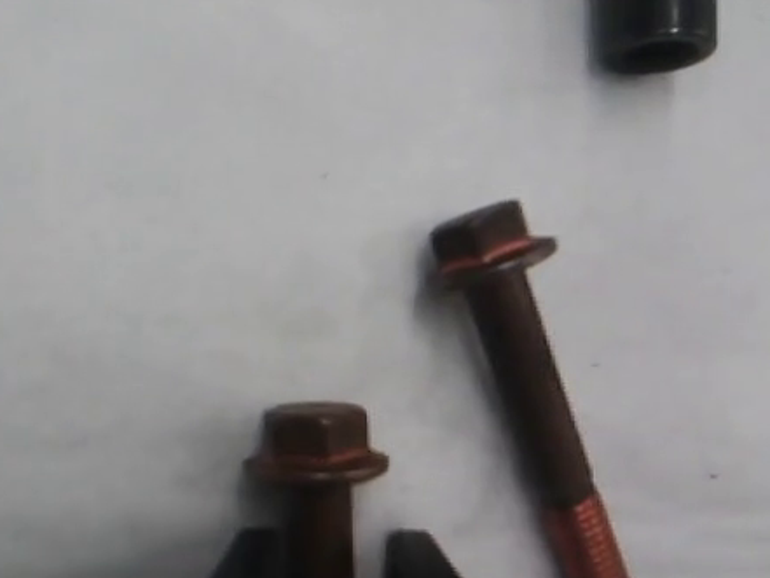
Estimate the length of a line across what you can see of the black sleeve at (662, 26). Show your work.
Real span ~ 2.0 cm
Opposite edges: (589, 26), (716, 26)
Span in the image = 716 - 589 = 127 px
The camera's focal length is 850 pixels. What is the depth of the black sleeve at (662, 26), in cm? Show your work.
Distance from the camera = focal length * real span / span in the image = 850 * 2.0 / 127 = 13.4 cm
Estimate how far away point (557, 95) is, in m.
0.144
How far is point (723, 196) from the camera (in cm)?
15.4
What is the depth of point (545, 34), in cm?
14.3
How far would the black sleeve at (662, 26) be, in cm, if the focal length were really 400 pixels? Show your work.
Distance from the camera = focal length * real span / span in the image = 400 * 2.0 / 127 = 6.3 cm
